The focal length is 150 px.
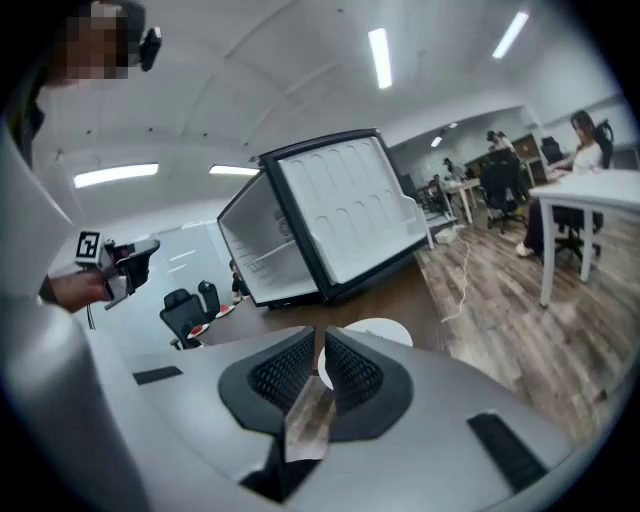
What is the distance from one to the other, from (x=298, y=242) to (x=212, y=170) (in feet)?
9.925

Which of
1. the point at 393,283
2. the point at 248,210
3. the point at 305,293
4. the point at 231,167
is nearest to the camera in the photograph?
the point at 393,283

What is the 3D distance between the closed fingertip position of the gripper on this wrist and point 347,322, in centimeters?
26.3

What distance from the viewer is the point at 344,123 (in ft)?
9.460

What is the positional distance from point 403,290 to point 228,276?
360.0 centimetres

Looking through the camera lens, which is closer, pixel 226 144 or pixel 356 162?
pixel 356 162

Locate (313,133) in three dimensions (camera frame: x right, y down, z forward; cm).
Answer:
(-17.5, -299.0, 318.7)

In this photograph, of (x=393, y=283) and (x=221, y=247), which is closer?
(x=393, y=283)

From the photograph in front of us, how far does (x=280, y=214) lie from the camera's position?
707mm

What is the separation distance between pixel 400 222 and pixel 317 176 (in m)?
0.298

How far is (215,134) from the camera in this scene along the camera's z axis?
88.39 inches

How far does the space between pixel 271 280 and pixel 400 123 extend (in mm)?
3988

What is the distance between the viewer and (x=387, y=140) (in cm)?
272.9

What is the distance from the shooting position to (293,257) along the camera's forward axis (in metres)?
0.743

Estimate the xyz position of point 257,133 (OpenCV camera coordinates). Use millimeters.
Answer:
(-1479, -2810, 2839)

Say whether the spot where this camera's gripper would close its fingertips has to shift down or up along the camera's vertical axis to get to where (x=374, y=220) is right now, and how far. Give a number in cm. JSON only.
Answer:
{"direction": "up", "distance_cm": 15.1}

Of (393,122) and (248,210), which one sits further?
(393,122)

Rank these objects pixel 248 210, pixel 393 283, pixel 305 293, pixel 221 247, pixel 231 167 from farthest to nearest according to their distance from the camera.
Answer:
pixel 221 247 > pixel 231 167 > pixel 248 210 > pixel 305 293 > pixel 393 283

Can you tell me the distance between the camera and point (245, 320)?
0.632m

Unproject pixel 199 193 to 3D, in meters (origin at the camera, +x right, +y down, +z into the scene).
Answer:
(-2.973, -1.465, 2.977)

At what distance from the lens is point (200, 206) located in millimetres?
2957

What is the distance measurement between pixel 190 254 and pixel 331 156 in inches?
136.03

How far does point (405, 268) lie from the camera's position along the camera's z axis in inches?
17.81

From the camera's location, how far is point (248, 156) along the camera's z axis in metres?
3.408

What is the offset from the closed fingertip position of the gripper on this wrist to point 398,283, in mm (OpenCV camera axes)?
(226, 33, 285)

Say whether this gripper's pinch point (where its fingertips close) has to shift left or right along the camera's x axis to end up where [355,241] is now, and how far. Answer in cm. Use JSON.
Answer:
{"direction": "right", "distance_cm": 10.7}

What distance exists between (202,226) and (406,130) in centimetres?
504.0
